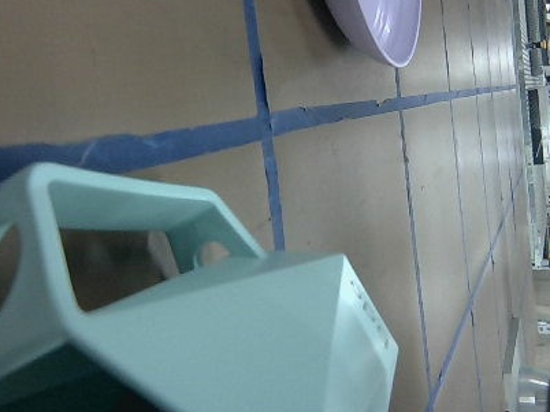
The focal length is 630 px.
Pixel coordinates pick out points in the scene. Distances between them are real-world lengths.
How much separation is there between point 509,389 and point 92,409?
3.130 ft

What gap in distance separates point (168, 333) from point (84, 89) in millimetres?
82

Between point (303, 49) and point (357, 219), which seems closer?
point (303, 49)

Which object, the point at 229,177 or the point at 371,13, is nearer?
the point at 229,177

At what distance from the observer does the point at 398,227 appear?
45.8 centimetres

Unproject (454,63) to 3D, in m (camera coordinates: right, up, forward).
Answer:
(0.217, 0.171, 0.748)

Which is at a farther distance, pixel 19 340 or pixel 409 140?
pixel 409 140

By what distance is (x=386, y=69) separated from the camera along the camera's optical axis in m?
0.45

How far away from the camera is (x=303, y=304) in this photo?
0.14 m

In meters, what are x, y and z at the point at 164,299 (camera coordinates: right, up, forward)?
(-0.020, -0.017, 0.120)

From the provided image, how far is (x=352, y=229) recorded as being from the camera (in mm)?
359

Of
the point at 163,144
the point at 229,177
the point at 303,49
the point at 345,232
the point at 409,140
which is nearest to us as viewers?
the point at 163,144

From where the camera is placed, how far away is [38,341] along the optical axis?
10.3 cm

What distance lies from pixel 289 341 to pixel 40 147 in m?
0.07

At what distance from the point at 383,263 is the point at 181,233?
0.820 feet

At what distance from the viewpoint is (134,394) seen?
134 mm

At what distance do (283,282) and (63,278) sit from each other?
57mm

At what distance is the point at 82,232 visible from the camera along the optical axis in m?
0.16

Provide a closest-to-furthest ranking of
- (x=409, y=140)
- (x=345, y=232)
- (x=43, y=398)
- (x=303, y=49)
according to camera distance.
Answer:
(x=43, y=398)
(x=303, y=49)
(x=345, y=232)
(x=409, y=140)

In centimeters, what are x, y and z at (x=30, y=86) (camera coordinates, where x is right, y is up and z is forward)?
(-5.7, 2.8, 15.0)

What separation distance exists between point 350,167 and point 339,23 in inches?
3.25

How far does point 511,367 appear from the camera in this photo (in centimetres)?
99.8

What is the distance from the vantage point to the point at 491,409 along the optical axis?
0.84 meters
